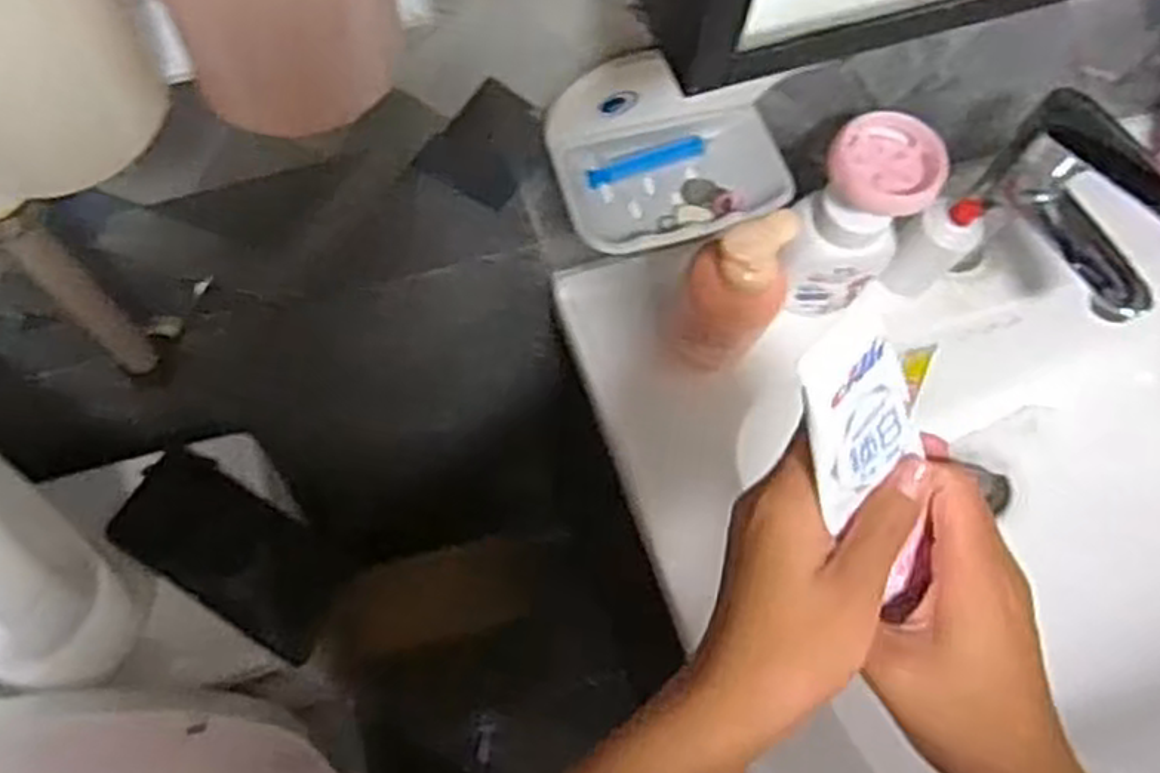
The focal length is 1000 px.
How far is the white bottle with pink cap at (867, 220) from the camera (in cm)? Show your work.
Edge pixels: (919, 118), (790, 311)
Physical size ≈ 15.0 cm
Size in pixels = √((919 − 790)² + (311 − 118)²) = 232 px
Depth = focal length × physical size ÷ size in pixels = 1000 × 15.0 ÷ 232 = 64.7 cm
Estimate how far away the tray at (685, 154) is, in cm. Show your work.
Edge pixels: (548, 157), (784, 157)
Physical size ≈ 13.3 cm
Size in pixels = 784 − 548 = 236 px
Depth = focal length × physical size ÷ size in pixels = 1000 × 13.3 ÷ 236 = 56.4 cm
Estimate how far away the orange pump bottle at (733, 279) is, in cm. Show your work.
Edge pixels: (762, 215), (707, 370)
Physical size ≈ 10.3 cm
Size in pixels = √((762 − 707)² + (370 − 215)²) = 164 px
Depth = focal length × physical size ÷ size in pixels = 1000 × 10.3 ÷ 164 = 62.8 cm
